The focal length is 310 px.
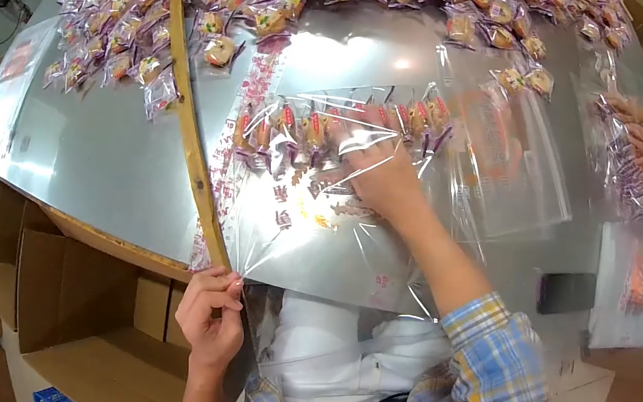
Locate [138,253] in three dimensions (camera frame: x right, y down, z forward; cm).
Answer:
(-33.1, 9.3, 48.0)

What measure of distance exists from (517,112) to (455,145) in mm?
181

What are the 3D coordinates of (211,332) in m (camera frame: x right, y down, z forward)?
(-0.122, 0.141, 0.299)

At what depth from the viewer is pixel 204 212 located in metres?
0.460

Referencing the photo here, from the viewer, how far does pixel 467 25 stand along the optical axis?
513 mm

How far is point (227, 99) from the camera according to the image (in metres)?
0.533

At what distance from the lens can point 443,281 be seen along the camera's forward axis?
350 mm

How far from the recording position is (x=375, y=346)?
0.539 metres

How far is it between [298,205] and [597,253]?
61.4cm

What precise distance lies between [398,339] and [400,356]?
3.6cm

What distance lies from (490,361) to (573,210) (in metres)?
0.433

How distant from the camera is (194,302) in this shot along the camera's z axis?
0.296 meters

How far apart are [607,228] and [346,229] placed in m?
0.570

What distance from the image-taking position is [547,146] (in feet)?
1.658

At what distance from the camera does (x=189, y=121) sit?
18.61 inches

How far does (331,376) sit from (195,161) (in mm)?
414

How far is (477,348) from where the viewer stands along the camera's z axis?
0.269 metres

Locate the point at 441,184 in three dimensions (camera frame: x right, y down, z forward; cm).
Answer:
(20.0, -2.8, 49.1)
